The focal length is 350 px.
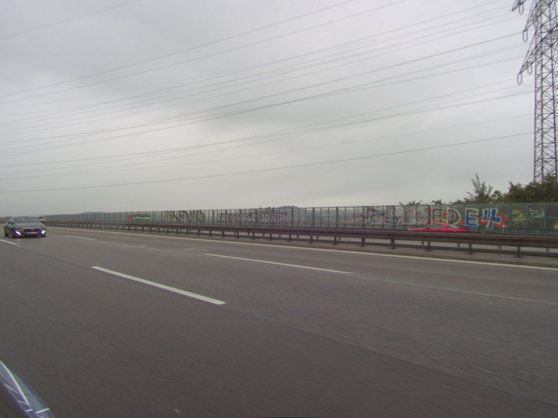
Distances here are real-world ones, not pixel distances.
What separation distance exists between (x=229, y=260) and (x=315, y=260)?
2.67m

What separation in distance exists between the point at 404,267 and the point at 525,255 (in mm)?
4259

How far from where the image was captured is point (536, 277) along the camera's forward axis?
24.0 ft

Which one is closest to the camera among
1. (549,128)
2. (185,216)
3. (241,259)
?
(241,259)

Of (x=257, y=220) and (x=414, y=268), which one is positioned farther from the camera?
(x=257, y=220)

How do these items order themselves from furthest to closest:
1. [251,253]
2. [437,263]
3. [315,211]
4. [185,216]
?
[185,216] > [315,211] > [251,253] > [437,263]

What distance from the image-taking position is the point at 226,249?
14185 millimetres

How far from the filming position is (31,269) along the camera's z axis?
9.83 meters

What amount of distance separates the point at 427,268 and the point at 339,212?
98.7 ft

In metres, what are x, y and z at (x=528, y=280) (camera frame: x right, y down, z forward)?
(5.10, 1.43, 6.95)

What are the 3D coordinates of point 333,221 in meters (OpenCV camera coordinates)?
(6.22, 1.32, 39.31)

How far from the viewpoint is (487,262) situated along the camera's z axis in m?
9.61

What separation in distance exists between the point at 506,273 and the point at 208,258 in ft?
27.0

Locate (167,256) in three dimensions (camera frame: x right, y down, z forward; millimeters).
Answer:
(-3841, 1607, 12178)

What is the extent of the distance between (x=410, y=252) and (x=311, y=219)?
30.0 metres

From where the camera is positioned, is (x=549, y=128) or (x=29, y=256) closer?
(x=29, y=256)

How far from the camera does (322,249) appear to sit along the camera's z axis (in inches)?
534

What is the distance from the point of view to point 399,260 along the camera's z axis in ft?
33.9

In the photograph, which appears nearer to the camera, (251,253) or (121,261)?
(121,261)

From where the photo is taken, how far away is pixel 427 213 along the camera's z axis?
104ft

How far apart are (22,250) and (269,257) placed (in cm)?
1112

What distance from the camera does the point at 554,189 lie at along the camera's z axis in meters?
30.9

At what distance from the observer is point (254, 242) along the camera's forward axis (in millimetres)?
17031
